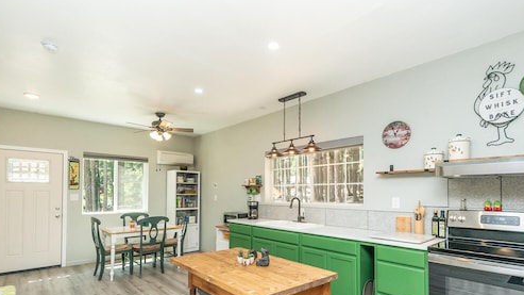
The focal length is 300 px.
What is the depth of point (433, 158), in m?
2.91
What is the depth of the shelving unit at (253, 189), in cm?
502.0
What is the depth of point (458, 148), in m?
2.67
